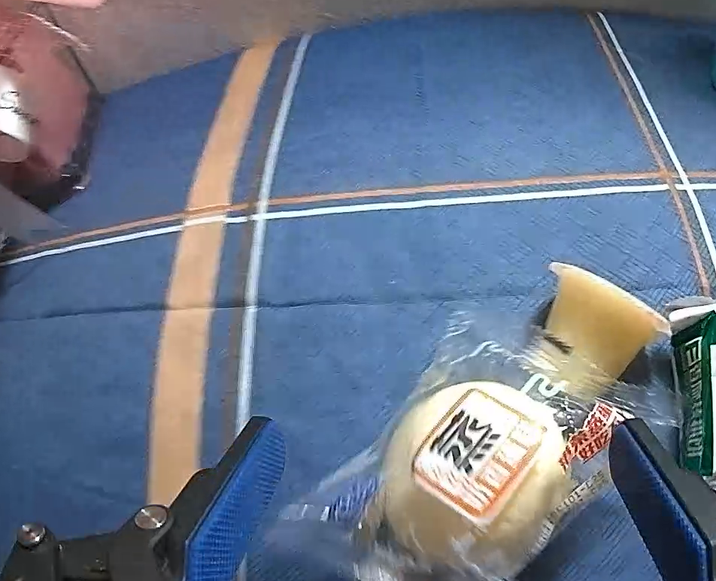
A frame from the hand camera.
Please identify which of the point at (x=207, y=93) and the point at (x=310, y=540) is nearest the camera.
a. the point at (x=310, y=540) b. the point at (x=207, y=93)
a.

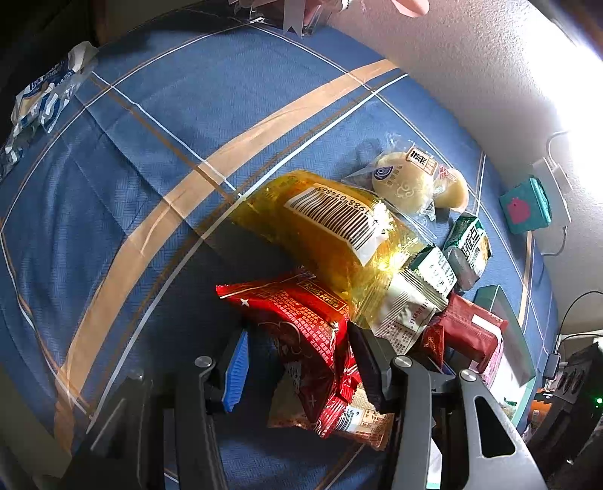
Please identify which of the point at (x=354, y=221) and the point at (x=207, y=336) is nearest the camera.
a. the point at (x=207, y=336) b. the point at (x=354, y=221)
b.

